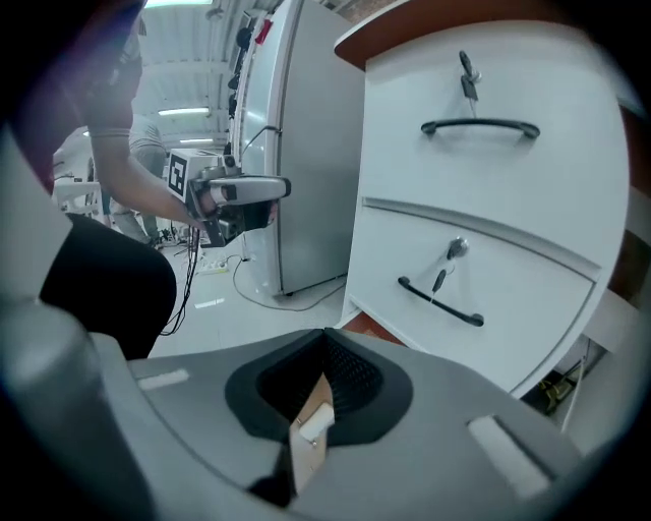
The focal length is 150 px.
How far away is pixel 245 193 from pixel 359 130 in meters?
0.753

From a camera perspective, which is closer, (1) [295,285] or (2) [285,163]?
(2) [285,163]

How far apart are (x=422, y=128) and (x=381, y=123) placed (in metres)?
0.064

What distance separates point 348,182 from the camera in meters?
0.695

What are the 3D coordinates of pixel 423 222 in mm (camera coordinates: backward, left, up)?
(-165, -119, 40)

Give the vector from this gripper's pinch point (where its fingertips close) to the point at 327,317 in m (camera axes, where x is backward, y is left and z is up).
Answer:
(-0.549, -0.019, -0.222)

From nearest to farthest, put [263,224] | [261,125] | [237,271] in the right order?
[263,224] → [261,125] → [237,271]

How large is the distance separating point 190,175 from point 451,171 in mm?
292

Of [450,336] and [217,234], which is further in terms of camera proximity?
[217,234]

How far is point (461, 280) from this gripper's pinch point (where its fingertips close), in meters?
0.164

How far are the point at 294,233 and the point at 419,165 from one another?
20.59 inches

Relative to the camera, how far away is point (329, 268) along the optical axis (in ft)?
2.706

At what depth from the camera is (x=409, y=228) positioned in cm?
18.3

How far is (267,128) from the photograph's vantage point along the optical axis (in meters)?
0.410

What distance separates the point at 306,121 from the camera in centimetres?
45.9

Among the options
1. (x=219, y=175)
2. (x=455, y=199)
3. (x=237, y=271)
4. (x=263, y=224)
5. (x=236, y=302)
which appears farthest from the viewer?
(x=237, y=271)

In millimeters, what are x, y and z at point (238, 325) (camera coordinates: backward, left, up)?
(-575, 365, -294)

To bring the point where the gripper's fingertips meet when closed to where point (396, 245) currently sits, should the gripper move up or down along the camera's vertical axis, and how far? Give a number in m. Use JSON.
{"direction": "up", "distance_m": 0.068}

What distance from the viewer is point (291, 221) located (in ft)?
1.917

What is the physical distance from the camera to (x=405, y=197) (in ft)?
0.574

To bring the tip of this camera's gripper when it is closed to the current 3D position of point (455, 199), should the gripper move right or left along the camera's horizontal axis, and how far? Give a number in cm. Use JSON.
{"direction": "right", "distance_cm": 14.1}

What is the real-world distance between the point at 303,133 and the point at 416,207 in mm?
526

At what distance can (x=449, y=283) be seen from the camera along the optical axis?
150mm

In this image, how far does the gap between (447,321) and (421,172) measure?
182mm

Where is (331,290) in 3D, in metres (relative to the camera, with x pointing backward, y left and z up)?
(-0.812, -0.036, -0.185)

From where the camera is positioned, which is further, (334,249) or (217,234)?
(334,249)

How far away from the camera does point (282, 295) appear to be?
29.84 inches
